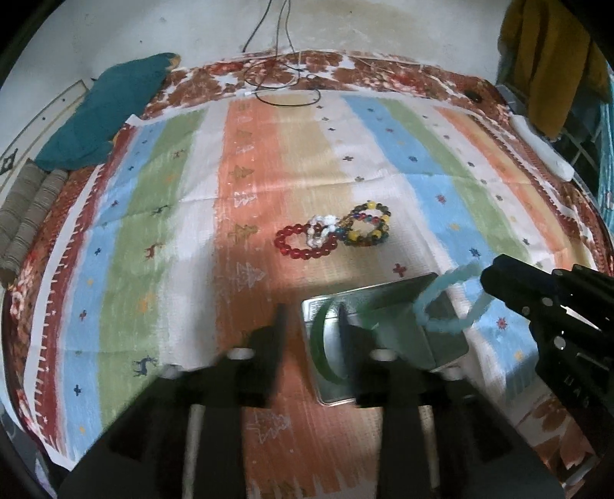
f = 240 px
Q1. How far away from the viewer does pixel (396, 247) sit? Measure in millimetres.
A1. 306 millimetres

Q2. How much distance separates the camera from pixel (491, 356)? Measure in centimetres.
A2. 21.2 centimetres

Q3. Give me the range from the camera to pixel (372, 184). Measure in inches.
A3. 14.4 inches

